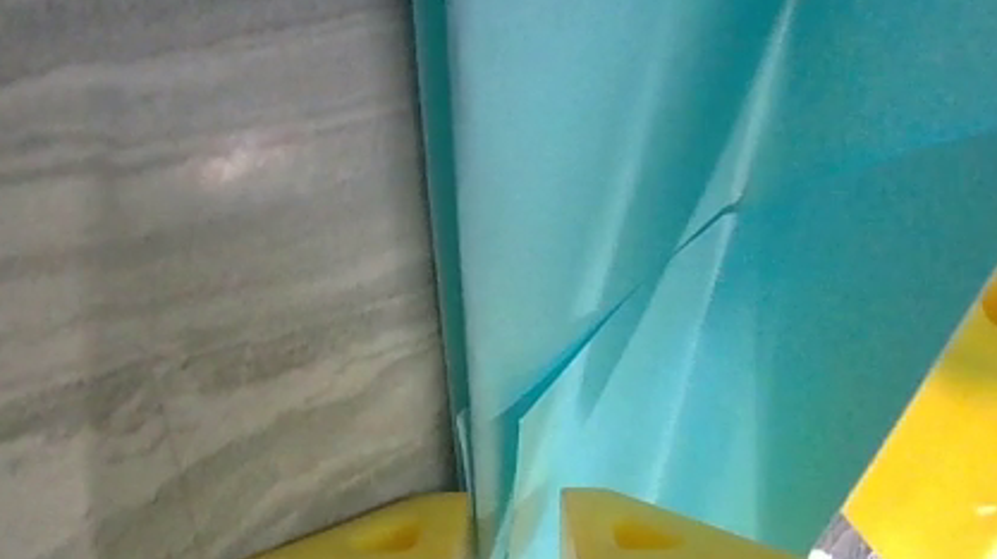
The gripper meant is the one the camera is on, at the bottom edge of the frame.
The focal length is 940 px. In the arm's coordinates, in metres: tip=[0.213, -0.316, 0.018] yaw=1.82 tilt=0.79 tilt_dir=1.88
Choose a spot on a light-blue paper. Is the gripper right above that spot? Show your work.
Light-blue paper: at (759, 48)
Where the gripper would land: (501, 534)
Gap right in the picture ≈ 0.034 m
Gap up in the picture ≈ 0.044 m
Picture right, in the arm's axes = (cos(yaw), sin(yaw)) = (cos(1.82), sin(1.82)) = (-0.247, 0.969)
Picture up, in the arm's axes = (-sin(yaw), cos(yaw)) = (-0.969, -0.247)
Move = gap right × picture right + gap up × picture up = 0.034 × (-0.247, 0.969) + 0.044 × (-0.969, -0.247) = (-0.051, 0.022) m
Target = tip + move = (0.213, -0.316) + (-0.051, 0.022) = (0.162, -0.294) m
Length of the move = √((-0.051)² + 0.022²) = 0.056 m
Lined up (within 0.02 m)? 0.056 ≥ 0.02, so no
